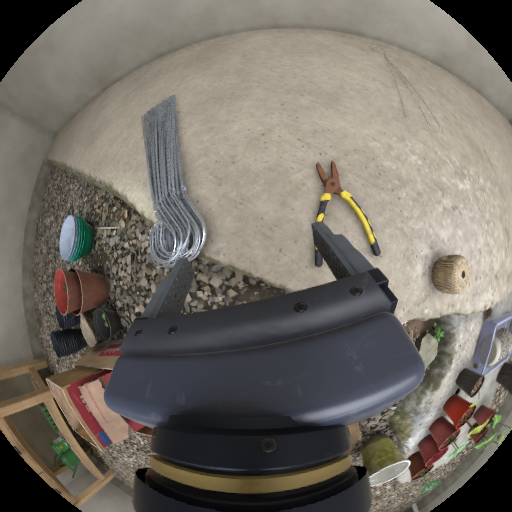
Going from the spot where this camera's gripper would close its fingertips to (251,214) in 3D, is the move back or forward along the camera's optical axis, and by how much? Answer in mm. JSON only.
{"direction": "forward", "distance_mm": 174}

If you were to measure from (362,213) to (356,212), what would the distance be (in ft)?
0.04

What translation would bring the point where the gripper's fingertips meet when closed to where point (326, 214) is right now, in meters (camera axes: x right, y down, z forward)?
(0.130, -0.068, 0.150)

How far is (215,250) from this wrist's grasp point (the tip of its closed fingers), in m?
0.19

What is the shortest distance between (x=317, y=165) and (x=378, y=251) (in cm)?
18.8

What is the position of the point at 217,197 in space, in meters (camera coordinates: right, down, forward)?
(-0.075, -0.113, 0.344)

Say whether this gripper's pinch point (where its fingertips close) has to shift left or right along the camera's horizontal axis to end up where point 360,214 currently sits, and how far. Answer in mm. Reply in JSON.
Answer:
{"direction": "right", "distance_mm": 186}

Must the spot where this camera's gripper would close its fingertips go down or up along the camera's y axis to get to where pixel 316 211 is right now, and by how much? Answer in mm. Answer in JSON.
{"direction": "up", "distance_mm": 73}

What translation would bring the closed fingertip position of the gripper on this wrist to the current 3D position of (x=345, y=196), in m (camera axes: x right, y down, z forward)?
(0.162, -0.099, 0.132)

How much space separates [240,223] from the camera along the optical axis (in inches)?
13.08

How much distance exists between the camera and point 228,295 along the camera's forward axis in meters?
0.43

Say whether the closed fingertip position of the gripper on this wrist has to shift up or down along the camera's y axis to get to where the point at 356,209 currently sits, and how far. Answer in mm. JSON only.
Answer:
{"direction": "up", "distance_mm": 76}

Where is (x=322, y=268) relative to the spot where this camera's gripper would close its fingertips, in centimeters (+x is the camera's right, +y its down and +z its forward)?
(11.9, 2.6, 14.6)

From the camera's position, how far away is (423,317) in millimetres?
256

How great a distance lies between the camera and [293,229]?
315 millimetres

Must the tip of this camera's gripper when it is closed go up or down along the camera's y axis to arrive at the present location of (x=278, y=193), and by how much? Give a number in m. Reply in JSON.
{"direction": "up", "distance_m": 0.109}

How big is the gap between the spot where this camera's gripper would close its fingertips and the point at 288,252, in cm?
16.9

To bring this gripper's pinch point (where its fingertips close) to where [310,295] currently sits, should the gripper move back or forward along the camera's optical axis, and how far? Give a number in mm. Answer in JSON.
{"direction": "back", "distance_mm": 93}

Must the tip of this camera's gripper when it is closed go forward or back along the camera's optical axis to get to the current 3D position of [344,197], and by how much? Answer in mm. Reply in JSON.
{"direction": "forward", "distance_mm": 134}
